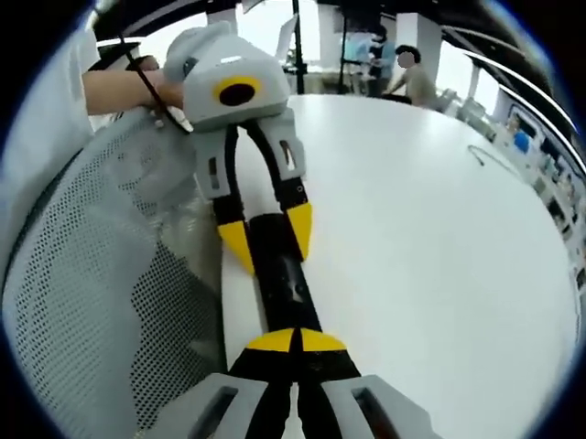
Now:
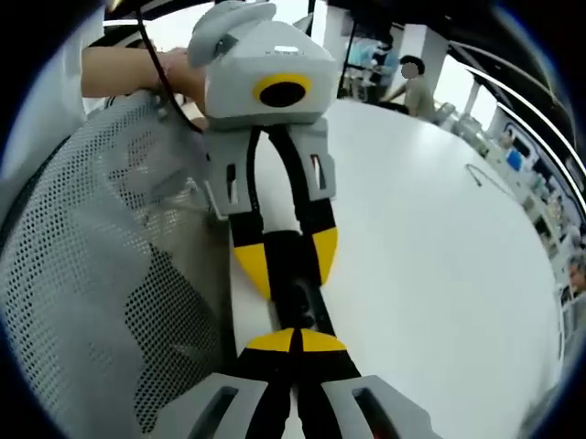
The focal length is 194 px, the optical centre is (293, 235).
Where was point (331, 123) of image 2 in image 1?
[325, 117]
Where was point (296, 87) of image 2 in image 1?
[246, 87]
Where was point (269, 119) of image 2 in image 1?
[238, 116]
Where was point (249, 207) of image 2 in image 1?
[228, 191]
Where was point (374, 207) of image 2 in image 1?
[363, 189]
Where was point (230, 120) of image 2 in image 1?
[204, 120]
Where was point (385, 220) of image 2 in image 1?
[374, 201]
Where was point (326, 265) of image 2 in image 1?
[304, 240]
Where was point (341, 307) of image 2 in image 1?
[325, 284]
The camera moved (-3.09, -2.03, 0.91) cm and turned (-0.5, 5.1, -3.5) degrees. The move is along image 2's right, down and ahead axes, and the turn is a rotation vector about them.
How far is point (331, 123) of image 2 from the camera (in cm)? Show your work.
In image 1: (325, 117)
Lens distortion: too large to triangulate
Depth by eye ≈ 39.3 cm
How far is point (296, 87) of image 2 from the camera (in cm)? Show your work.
In image 1: (246, 87)
Lens distortion: too large to triangulate
Depth by eye ≈ 6.9 cm
